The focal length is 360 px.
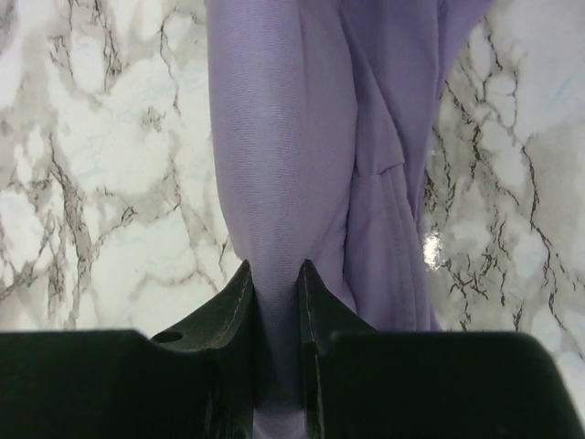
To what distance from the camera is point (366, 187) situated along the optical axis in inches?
6.32

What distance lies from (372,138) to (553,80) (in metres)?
0.08

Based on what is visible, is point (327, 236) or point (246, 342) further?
point (327, 236)

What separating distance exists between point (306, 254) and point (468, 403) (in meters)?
0.10

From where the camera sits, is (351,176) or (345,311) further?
(351,176)

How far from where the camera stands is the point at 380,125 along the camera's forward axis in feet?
0.53

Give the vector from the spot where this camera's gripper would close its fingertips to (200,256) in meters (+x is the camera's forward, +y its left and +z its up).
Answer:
(0.063, 0.050, -0.001)

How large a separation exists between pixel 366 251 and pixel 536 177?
0.08 meters

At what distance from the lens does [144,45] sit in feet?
0.69

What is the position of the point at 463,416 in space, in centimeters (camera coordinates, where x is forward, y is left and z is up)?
(2.9, -1.4, -1.6)

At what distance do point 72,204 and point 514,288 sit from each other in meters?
0.26

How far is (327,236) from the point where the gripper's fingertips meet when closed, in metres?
0.03

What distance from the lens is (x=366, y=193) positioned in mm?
161

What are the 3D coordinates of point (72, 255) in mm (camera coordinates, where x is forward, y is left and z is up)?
(239, 150, -23)

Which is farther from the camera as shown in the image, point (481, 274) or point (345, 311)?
point (481, 274)

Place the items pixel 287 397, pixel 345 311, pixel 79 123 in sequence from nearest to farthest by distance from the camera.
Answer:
pixel 345 311
pixel 287 397
pixel 79 123

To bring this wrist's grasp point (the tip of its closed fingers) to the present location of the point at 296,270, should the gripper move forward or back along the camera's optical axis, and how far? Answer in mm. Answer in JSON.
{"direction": "back", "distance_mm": 29}

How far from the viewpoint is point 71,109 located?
229 millimetres

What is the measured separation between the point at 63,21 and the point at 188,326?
0.24 m

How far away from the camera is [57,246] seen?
9.54 inches

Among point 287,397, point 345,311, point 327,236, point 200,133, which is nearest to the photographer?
point 345,311

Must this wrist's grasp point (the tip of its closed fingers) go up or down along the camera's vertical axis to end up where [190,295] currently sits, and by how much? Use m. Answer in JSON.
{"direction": "down", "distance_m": 0.025}

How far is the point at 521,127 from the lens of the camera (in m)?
0.16

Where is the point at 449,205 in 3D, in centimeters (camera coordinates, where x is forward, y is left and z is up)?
(17.2, -7.4, 0.8)

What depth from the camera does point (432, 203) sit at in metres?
0.17

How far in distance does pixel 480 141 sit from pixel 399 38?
60 mm

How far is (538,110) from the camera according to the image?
158 millimetres
